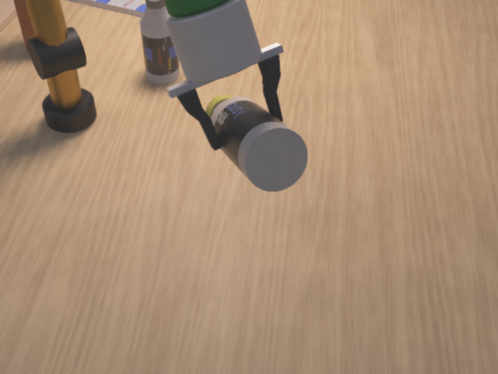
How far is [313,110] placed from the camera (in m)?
1.032

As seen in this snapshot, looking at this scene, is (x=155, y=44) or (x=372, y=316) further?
(x=155, y=44)

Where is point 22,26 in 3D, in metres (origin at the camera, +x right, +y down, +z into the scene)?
(-0.364, -0.258, 1.100)

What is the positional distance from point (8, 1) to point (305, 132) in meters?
0.649

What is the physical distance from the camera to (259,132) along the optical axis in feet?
1.464

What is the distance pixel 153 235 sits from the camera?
2.779 feet

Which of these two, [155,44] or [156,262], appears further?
[155,44]

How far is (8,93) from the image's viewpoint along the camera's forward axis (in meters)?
1.064

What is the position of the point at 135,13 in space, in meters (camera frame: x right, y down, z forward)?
(-0.204, -0.313, 1.232)

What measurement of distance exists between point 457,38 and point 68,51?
662 mm

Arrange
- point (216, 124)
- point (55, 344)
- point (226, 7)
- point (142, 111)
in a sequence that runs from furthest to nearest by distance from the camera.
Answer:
point (142, 111), point (55, 344), point (216, 124), point (226, 7)

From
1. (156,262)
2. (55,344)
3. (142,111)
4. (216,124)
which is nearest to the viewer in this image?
(216,124)

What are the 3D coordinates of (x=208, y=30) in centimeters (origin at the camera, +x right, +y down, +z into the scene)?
(-2.6, -10.2, 44.7)

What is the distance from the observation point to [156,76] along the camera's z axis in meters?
1.075

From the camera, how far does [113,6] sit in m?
1.242

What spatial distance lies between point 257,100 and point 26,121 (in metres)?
0.347

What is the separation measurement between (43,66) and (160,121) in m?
0.187

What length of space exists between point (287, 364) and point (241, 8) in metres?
0.403

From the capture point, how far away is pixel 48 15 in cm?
88.6

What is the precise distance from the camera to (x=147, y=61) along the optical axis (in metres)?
1.065

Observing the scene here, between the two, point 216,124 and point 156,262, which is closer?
point 216,124

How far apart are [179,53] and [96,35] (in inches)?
30.35

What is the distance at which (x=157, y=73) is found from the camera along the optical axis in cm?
107.0
